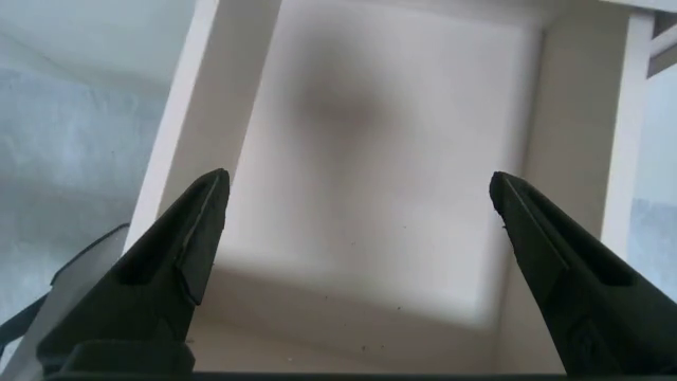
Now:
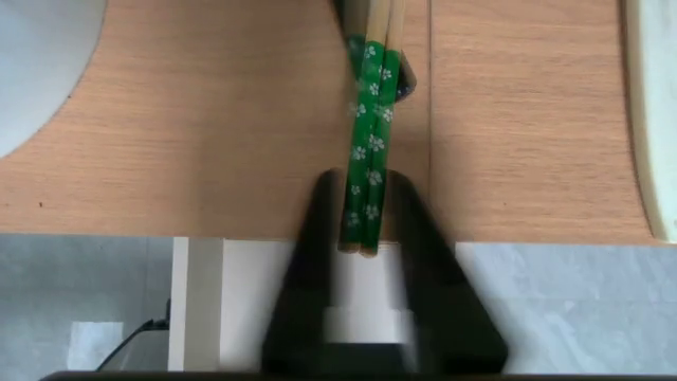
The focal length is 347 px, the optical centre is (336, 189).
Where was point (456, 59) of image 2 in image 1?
out of view
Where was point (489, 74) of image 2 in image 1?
out of view
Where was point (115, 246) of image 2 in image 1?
[125, 150]
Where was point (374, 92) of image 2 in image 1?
out of view
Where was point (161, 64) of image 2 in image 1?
out of view
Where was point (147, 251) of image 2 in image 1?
hidden
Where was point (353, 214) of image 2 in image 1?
out of view
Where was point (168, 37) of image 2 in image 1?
out of view
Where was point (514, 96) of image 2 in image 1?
out of view
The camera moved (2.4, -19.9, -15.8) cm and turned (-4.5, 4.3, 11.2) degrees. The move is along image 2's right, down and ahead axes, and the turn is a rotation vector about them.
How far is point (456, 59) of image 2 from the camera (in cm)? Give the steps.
Match in image 1: out of view, so can't triangulate
Estimated depth ~ 16.3 cm
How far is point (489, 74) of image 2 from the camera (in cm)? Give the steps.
Match in image 1: out of view, so can't triangulate
Estimated depth ~ 16.2 cm
